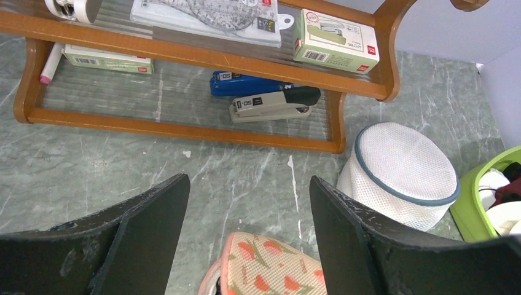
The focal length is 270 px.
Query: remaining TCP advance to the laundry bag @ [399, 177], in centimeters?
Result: About 12.8 centimeters along the axis.
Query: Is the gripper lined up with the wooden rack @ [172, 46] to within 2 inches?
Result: nope
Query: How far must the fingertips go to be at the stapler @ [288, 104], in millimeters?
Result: Roughly 303 millimeters.
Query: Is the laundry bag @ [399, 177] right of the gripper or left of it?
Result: Pretty sure it's right.
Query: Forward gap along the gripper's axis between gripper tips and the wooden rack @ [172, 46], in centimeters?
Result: About 18.9 centimeters along the axis.
